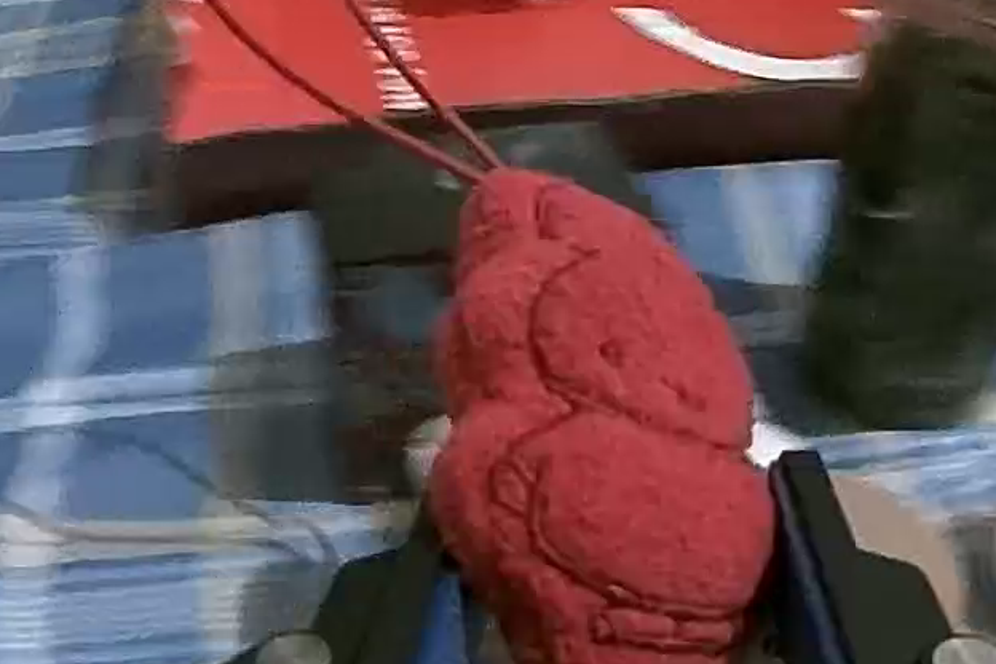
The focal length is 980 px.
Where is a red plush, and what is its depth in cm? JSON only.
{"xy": [604, 508], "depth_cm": 9.4}
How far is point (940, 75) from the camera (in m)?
0.190
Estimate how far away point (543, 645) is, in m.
0.090
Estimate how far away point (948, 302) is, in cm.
21.5
